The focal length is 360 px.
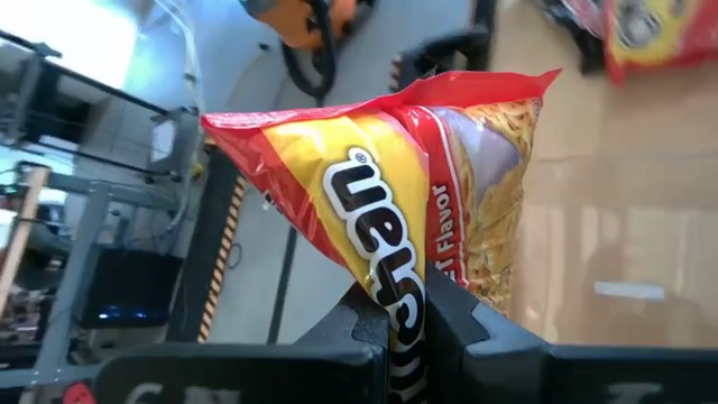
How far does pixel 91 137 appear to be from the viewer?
2.545m

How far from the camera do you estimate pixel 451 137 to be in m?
0.105

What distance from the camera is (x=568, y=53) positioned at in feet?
1.006

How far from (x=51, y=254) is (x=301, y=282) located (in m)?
1.569

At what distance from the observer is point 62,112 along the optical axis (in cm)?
244.1

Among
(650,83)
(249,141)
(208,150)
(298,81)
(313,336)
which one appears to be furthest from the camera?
(208,150)

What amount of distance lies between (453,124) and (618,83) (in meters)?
0.251

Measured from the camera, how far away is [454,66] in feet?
1.188

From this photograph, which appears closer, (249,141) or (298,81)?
(249,141)

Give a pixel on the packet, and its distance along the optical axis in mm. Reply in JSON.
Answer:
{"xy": [406, 309], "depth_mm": 78}

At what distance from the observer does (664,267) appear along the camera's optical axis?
23.7 centimetres

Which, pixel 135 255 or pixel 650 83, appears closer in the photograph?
pixel 650 83

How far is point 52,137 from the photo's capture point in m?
2.387

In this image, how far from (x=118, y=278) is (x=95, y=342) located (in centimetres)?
73.5

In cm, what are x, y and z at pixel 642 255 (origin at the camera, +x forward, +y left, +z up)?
(24.5, -19.1, -3.4)

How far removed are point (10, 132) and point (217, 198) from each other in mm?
1090

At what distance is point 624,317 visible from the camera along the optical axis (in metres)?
0.244

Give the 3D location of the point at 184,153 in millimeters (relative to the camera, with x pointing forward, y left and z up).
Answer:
(2295, 1128, 334)
